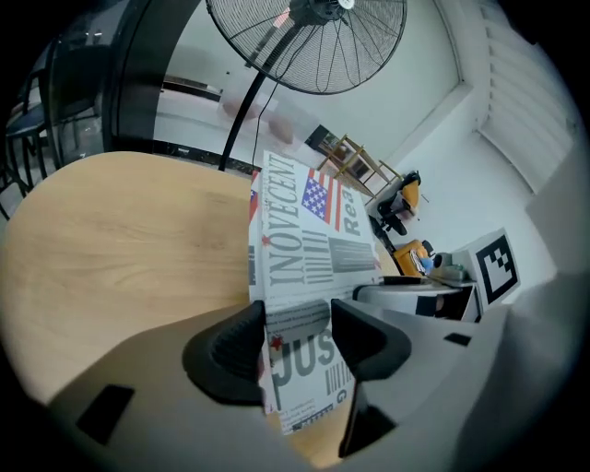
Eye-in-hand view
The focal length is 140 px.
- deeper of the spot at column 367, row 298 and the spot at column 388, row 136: spot at column 388, row 136
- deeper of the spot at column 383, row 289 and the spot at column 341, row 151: spot at column 341, row 151
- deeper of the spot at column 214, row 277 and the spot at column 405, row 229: spot at column 405, row 229
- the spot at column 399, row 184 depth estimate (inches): 63.9
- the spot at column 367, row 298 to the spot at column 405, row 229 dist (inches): 89.7
